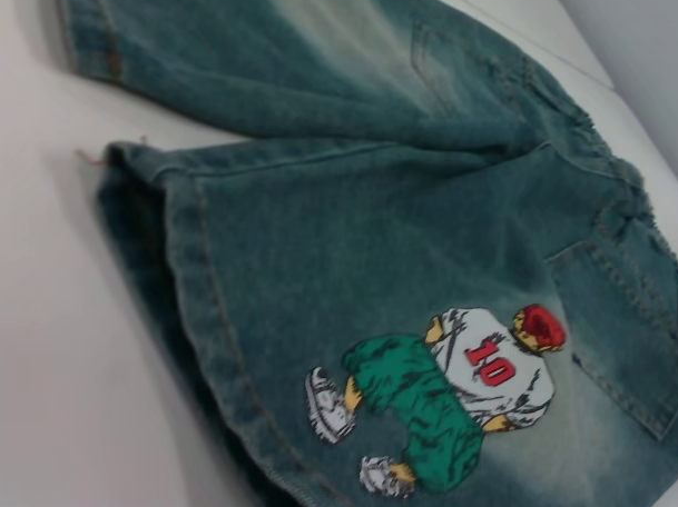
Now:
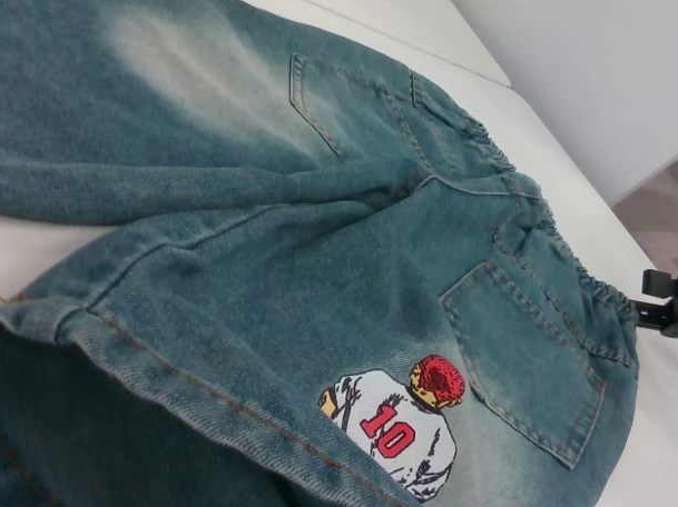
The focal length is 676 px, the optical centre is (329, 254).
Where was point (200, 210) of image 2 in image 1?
[336, 137]
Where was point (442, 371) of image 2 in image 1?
[545, 320]
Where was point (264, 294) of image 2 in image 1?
[387, 222]
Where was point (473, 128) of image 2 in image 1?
[580, 117]
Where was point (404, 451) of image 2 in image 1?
[505, 383]
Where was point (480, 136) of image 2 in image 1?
[586, 125]
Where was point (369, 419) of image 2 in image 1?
[472, 349]
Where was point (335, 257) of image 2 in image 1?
[451, 202]
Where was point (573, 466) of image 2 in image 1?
[661, 438]
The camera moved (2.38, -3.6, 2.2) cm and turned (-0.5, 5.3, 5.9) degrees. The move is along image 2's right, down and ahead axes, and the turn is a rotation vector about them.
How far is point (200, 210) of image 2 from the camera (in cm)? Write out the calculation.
In image 1: (336, 137)
Lens distortion: small
Without the rotation = (336, 137) rotated by (0.5, -5.3, -5.9) degrees = (261, 134)
Disparity in y = 134 - 210 = -76 px
Pixels from centre = 134 - 254 = -120 px
Depth = (focal length * move down - pixels from centre * move ahead) / disparity = (676 * (-3.6) - (-120) * 2.2) / (-76) = (-2433.6 - (-264)) / (-76) = -2169.6 / (-76) = 28.5 cm
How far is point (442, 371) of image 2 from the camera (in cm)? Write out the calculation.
In image 1: (545, 320)
Lens distortion: small
Without the rotation = (545, 320) rotated by (0.5, -5.3, -5.9) degrees = (483, 294)
Disparity in y = 294 - 371 = -77 px
Pixels from centre = 294 - 254 = 40 px
Depth = (focal length * move down - pixels from centre * move ahead) / disparity = (676 * (-3.6) - 40 * 2.2) / (-77) = (-2433.6 - 88) / (-77) = -2521.6 / (-77) = 32.7 cm
